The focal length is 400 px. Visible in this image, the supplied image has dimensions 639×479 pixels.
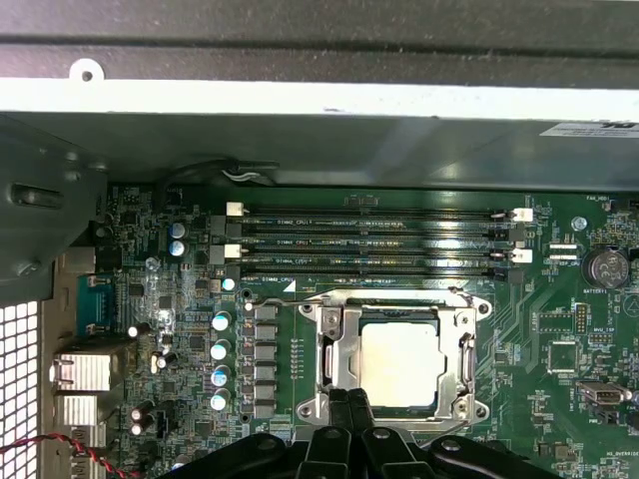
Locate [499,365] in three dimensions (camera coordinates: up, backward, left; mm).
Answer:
(-65, -212, -98)

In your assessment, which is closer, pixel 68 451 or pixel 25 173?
pixel 25 173

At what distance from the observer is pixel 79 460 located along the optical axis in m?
0.193

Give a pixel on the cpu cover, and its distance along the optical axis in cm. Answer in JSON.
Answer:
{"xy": [334, 360], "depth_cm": 20.3}

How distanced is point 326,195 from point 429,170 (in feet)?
0.196

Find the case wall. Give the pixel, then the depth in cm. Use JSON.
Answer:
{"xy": [301, 100], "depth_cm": 6.1}

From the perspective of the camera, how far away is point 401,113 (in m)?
0.061

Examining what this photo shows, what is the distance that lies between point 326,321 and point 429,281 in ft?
0.191

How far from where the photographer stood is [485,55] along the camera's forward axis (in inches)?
2.39

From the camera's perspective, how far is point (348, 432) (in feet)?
0.349

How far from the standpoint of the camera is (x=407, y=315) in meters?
0.206

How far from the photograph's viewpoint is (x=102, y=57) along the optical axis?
2.35 inches

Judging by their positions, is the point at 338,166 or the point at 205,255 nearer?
the point at 338,166

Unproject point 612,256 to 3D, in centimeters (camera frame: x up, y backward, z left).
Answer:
(-0.6, -20.7, -15.6)

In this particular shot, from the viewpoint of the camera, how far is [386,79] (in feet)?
0.200

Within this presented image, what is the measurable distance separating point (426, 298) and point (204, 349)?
0.396 feet

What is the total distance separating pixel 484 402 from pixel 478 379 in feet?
0.043

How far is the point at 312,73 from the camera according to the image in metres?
0.061

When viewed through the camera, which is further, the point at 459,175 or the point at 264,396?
the point at 264,396
